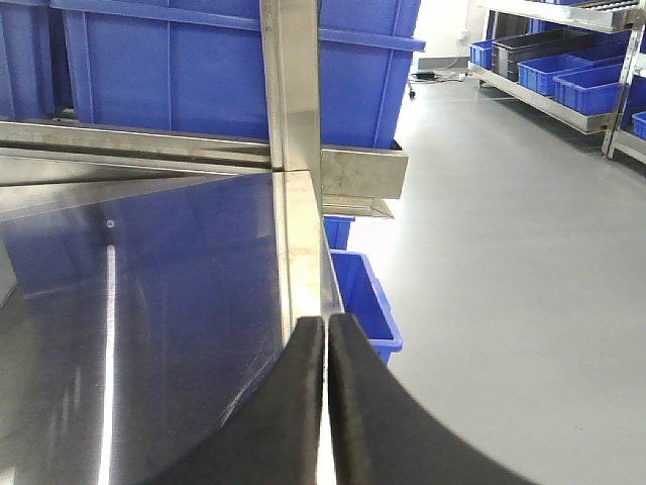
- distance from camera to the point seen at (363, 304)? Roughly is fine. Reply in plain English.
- The distance between the lens and the point seen at (363, 304) is 1.07 m.
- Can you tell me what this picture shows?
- It shows a storage area with metal shelving, blue plastic containers and a plain grey floor, with a dark gripper part poking in from the bottom.
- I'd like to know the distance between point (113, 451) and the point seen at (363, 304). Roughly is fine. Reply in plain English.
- The 3D distance between point (113, 451) and the point seen at (363, 304) comes to 0.83 m.
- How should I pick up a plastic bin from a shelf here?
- Grip it firmly by the rim on opposite sides and keep it level in case there is something inside.
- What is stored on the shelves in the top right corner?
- Those are open plastic bins, mostly blue with some black.
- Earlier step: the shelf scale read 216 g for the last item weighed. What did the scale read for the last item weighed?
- 216 g
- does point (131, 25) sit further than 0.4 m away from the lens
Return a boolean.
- True
